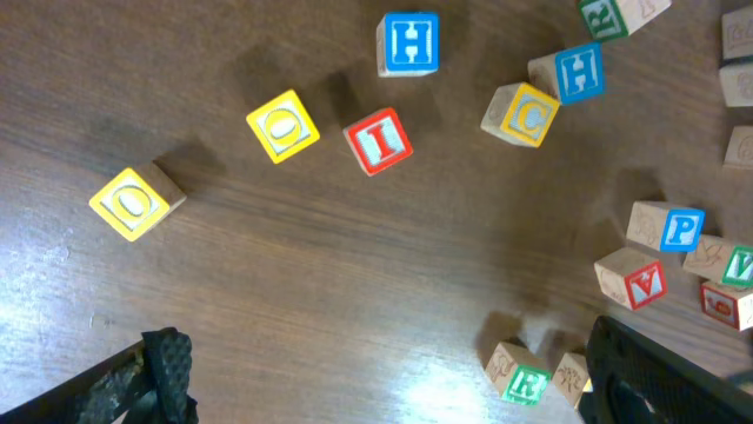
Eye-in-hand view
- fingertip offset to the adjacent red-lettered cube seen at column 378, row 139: 0.1 inches right, then 0.5 inches up, then 5.7 inches forward
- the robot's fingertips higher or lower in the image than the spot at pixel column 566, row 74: Lower
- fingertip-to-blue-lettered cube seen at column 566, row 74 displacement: 4.5 inches right, then 1.8 inches up, then 6.8 inches forward
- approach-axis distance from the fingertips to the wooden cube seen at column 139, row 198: 4.7 inches
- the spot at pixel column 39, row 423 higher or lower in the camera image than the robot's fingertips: Lower
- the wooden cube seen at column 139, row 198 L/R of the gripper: Left
